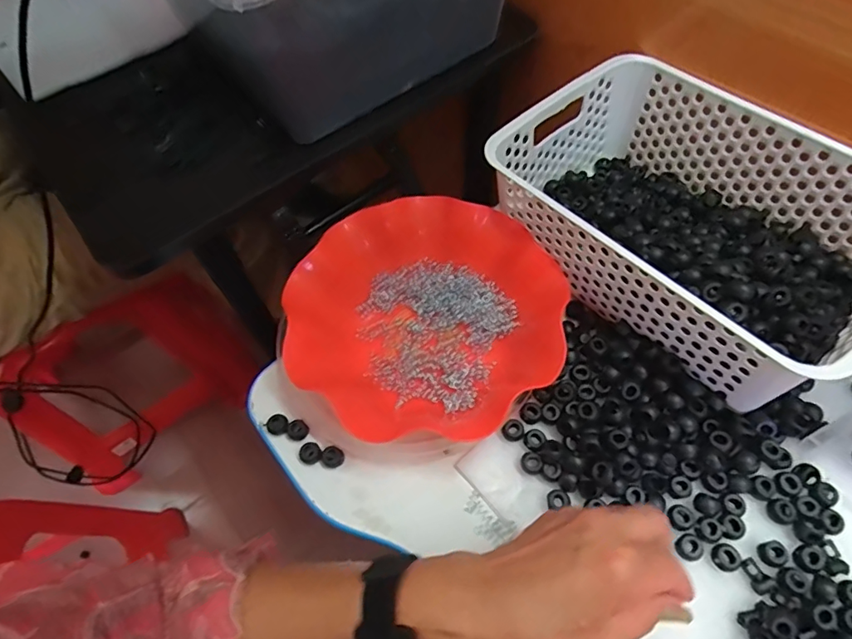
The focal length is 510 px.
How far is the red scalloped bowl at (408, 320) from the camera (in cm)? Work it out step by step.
Opposite edges: (282, 300), (570, 300)
Actual size ~ 25.2 cm
Apparent size = 570 - 282 = 288 px
Distance = focal length * actual size / apparent size = 510 * 25.2 / 288 = 44.6 cm
